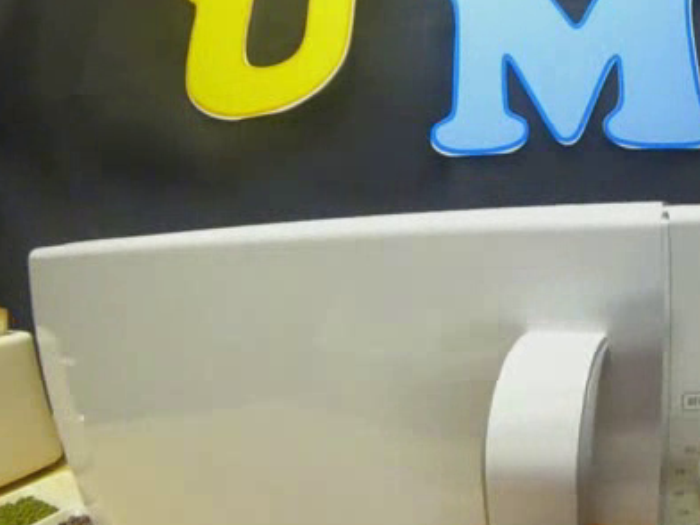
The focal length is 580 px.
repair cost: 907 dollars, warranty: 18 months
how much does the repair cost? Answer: 907 dollars
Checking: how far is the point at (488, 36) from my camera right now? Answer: Its depth is about 66.5 cm.
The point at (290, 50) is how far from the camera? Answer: Looks like 76.7 cm.
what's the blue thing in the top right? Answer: a big letter m
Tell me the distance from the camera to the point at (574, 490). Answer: Approximately 10.4 cm.
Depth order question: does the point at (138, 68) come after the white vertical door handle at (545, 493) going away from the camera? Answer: yes
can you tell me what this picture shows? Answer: it shows a white appliance that looks like a microwave, with a curved handle, in front of a dark backdrop with big colorful letters on it.
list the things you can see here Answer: white microwave-like appliance, yellow and blue letters, dark backdrop, cream-colored object, small green bits
